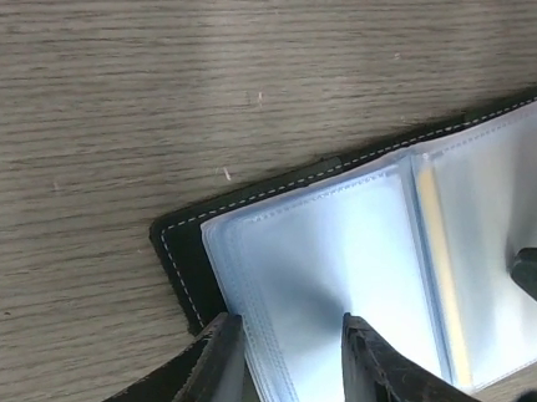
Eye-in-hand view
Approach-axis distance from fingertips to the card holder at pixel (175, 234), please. About 0.5 in along the axis.
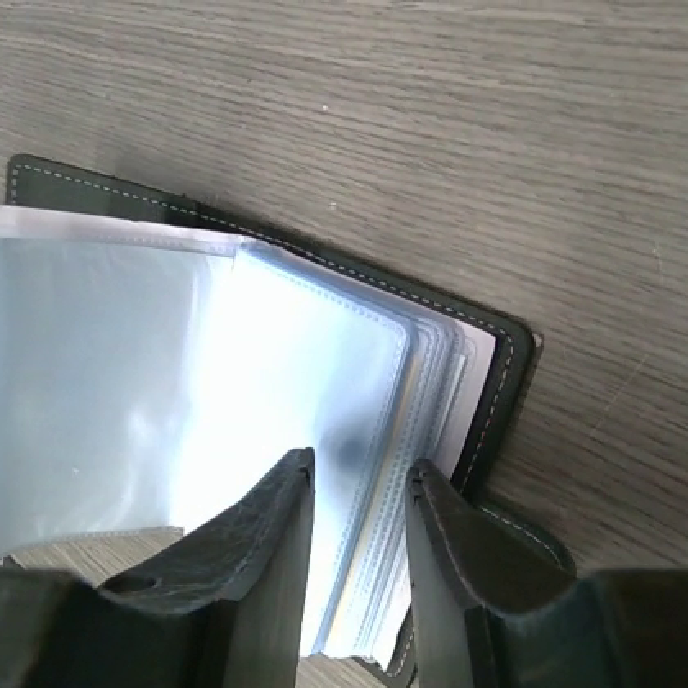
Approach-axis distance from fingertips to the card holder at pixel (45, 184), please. About 4.1 in along the axis.
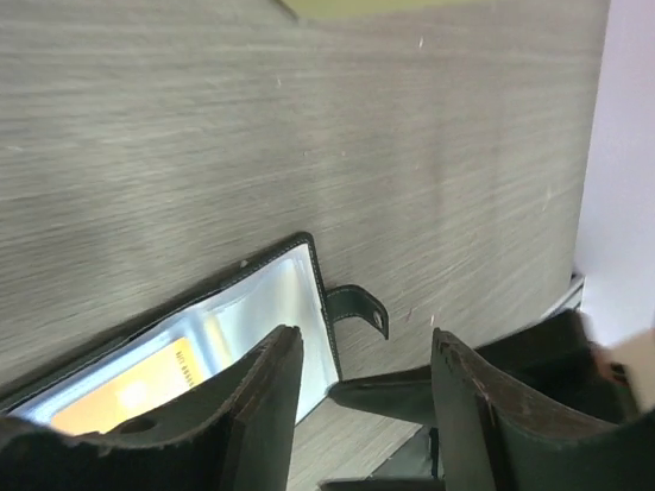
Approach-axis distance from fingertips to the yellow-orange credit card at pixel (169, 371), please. About 0.5 in along the axis.
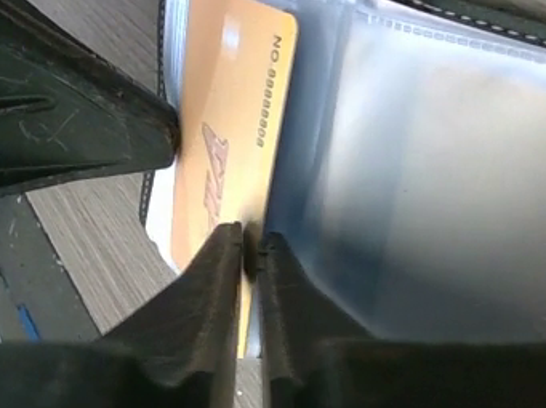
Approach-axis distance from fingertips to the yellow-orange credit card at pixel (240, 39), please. About 1.4 in along the axis.
